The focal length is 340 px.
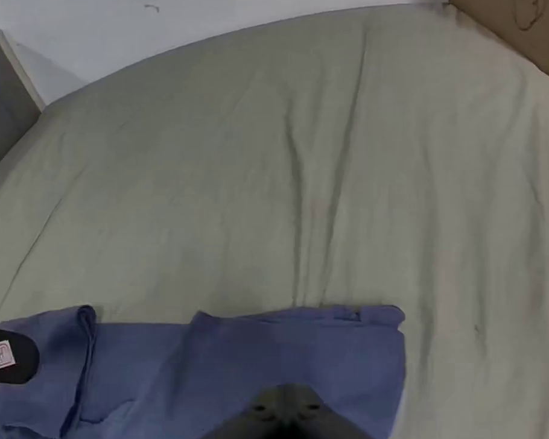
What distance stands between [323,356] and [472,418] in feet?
0.41

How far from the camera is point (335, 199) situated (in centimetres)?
36.7

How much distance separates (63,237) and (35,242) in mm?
73

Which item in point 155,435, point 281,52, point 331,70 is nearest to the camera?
point 155,435

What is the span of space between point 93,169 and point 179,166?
0.21 metres

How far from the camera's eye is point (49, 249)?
0.45 meters

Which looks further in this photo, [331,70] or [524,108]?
[331,70]

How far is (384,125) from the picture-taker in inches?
17.48

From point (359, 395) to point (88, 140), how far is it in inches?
29.02

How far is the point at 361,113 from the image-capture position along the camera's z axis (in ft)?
1.56

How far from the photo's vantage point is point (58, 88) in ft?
3.67

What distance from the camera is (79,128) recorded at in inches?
30.23

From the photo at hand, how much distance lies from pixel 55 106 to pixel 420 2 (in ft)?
4.30

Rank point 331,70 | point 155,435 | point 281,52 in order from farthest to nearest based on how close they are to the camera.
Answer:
point 281,52
point 331,70
point 155,435

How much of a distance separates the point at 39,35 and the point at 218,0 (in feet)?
2.22

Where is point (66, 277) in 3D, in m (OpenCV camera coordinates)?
(-0.277, 0.071, 0.397)

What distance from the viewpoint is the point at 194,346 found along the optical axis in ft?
0.89

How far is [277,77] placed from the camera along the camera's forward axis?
0.63 m

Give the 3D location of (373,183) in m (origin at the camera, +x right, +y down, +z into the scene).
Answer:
(0.110, -0.042, 0.373)

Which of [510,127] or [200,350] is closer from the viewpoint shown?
[200,350]

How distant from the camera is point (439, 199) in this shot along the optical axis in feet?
1.10

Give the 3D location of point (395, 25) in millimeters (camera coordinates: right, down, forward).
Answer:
(297, -490, 740)
